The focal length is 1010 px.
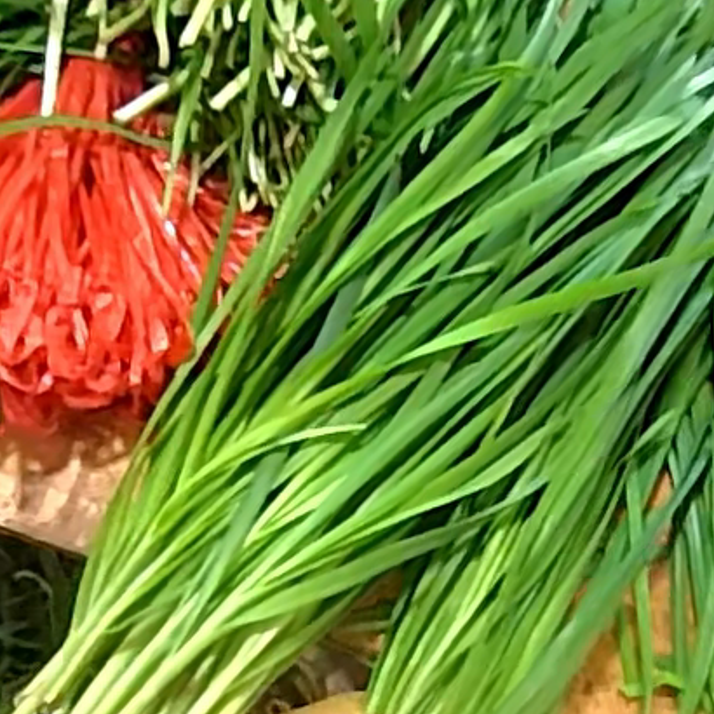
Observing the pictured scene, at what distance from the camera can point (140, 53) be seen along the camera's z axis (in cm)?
50.4

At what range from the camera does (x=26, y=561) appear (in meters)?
0.916

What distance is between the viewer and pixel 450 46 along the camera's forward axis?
0.509m

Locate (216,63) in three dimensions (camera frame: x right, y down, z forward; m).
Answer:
(-0.062, -0.128, 0.474)

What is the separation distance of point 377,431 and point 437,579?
64 millimetres

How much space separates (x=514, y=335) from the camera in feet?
1.331

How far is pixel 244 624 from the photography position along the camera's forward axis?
0.340 metres

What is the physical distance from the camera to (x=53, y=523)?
417 millimetres

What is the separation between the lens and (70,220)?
0.446 metres

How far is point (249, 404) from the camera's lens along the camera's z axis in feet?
1.314

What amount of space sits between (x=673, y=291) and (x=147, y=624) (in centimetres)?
26.2

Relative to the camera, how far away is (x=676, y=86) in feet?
1.622

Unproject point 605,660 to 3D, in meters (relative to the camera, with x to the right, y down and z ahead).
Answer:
(0.102, 0.125, 0.397)

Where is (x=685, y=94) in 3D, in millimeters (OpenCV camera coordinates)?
(157, -123, 493)
